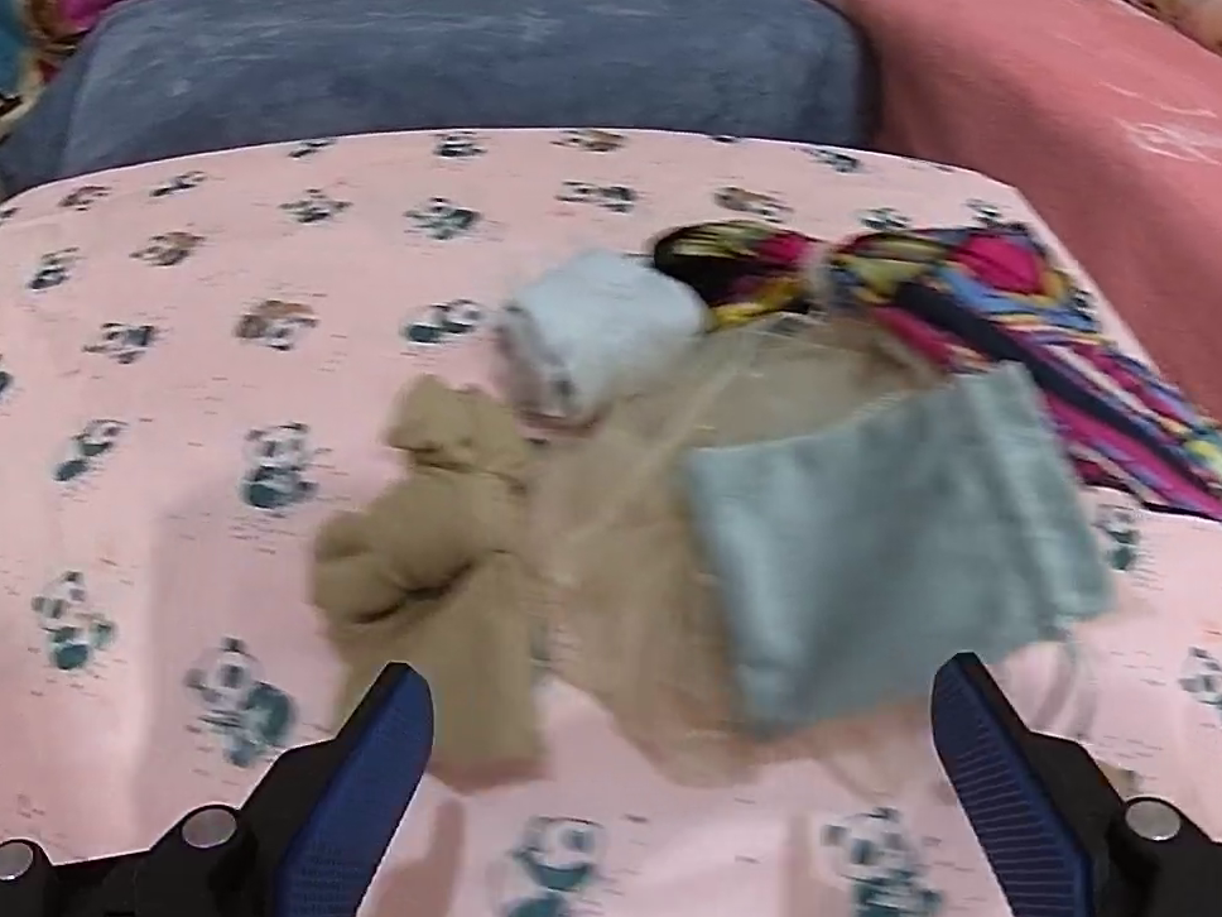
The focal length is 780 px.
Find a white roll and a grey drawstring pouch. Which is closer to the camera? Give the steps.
White roll: pixel (592, 336), depth ~ 22.8 cm
Grey drawstring pouch: pixel (883, 545), depth ~ 18.4 cm
Comparison: 18.4 < 22.8
Answer: grey drawstring pouch
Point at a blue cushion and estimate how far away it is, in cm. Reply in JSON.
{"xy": [472, 38], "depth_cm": 52.1}
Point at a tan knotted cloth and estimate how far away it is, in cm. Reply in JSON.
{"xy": [434, 569], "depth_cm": 18.6}
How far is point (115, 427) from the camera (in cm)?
23.6
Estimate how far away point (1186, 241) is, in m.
0.431
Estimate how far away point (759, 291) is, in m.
0.242
